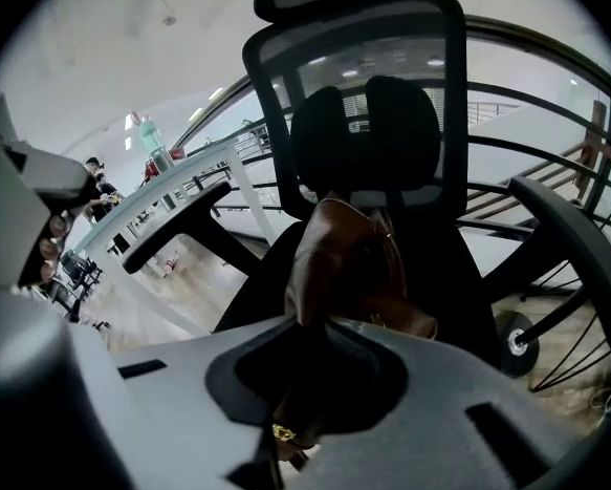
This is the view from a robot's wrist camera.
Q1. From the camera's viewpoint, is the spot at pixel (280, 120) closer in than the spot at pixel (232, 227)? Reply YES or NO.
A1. YES

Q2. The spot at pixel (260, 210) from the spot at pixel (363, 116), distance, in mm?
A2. It comes to 767 mm.

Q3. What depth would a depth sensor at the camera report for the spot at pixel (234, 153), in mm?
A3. About 664 mm.

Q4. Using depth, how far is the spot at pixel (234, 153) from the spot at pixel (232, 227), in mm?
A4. It's about 917 mm.

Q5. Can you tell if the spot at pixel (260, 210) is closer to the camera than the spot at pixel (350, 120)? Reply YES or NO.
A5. NO

